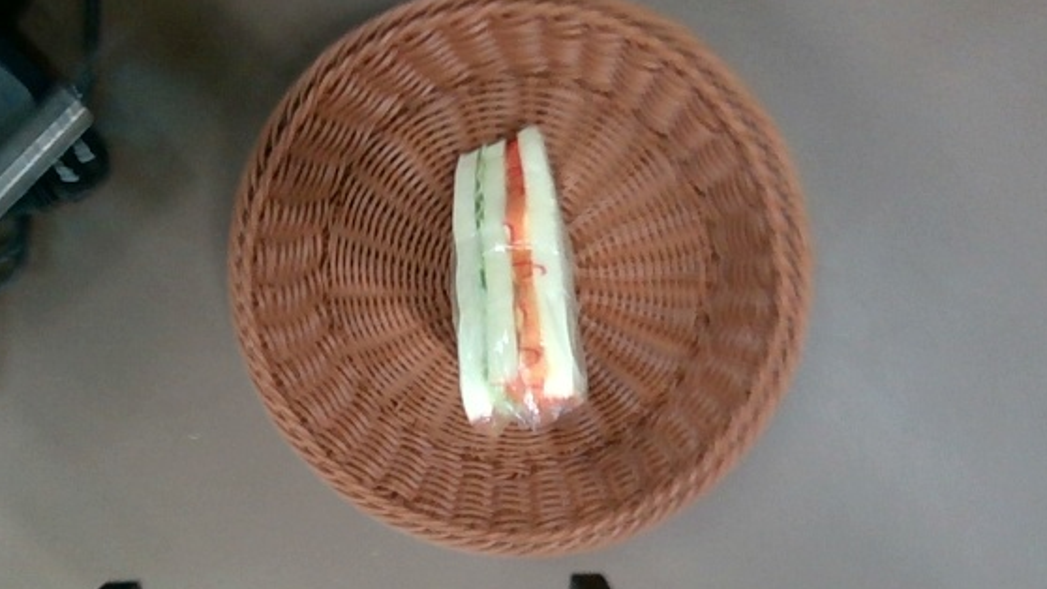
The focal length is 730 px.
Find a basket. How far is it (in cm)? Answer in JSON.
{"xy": [327, 362], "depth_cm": 42.5}
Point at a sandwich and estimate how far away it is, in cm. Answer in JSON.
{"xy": [516, 280], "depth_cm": 32.1}
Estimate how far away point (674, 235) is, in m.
0.394
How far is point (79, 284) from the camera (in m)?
0.456
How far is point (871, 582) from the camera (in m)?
0.438
